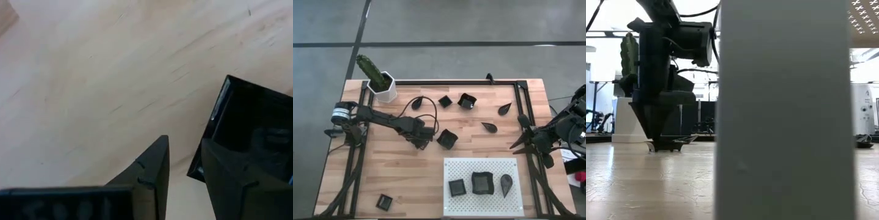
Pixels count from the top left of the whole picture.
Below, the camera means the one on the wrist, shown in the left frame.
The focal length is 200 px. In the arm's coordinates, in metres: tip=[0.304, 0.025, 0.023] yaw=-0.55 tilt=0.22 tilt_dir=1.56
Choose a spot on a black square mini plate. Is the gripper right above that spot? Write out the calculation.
Black square mini plate: at (276, 124)
Going straight down, the gripper lands at: (187, 136)
Error right in the image ≈ 0.046 m
Error up in the image ≈ 0.014 m
Image right, in the arm's axes = (cos(yaw), sin(yaw)) = (cos(-0.55), sin(-0.55)) = (0.853, -0.523)
Image up, in the arm's axes = (-sin(yaw), cos(yaw)) = (0.523, 0.853)
Move = error right × image right + error up × image up = 0.046 × (0.853, -0.523) + 0.014 × (0.523, 0.853) = (0.047, -0.012) m
New position = tip + move = (0.304, 0.025) + (0.047, -0.012) = (0.351, 0.013) m
Distance to move = √(0.047² + (-0.012)²) = 0.049 m
Lined up (within 0.02 m)? 0.049 ≥ 0.02, so no
